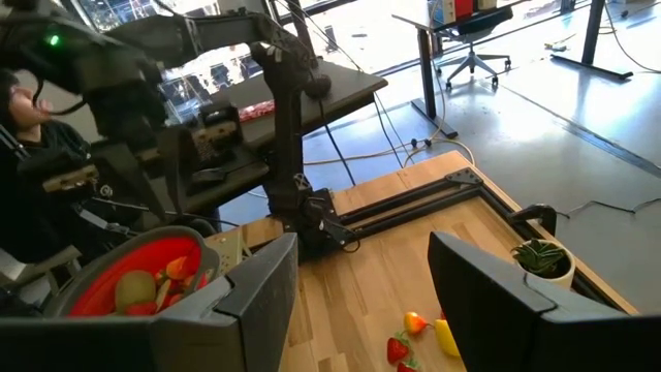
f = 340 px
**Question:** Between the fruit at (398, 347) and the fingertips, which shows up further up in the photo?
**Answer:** the fingertips

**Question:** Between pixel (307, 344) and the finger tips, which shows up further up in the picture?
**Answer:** the finger tips

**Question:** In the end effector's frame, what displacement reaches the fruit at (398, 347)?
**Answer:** right by 0.077 m, down by 0.330 m and forward by 0.273 m

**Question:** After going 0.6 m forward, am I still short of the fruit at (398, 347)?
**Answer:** no

